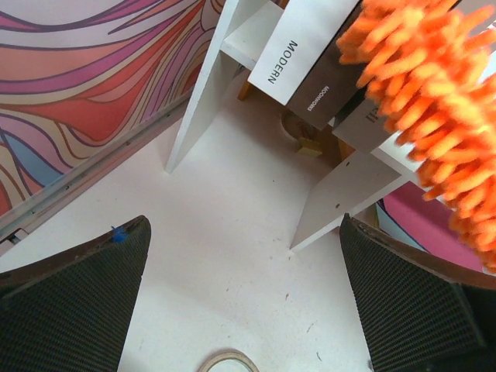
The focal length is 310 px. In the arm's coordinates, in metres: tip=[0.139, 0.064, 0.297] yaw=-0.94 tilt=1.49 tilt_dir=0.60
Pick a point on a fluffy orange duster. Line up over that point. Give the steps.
Fluffy orange duster: pixel (424, 69)
Spot straight below the gripper: (147, 325)
Gap right in the picture ≈ 0.077 m
Gap up in the picture ≈ 0.077 m
Picture right, in the arm's axes = (cos(yaw), sin(yaw)) = (cos(-0.94), sin(-0.94)) = (0.590, -0.808)
Picture up, in the arm's axes = (-sin(yaw), cos(yaw)) = (0.808, 0.590)
Move = gap right × picture right + gap up × picture up = 0.077 × (0.590, -0.808) + 0.077 × (0.808, 0.590) = (0.108, -0.017) m
Target = tip + move = (0.139, 0.064) + (0.108, -0.017) = (0.247, 0.047) m
Distance to move = √(0.108² + (-0.017)²) = 0.109 m
Lined up before moving (within 0.02 m)? 0.109 ≥ 0.02, so no
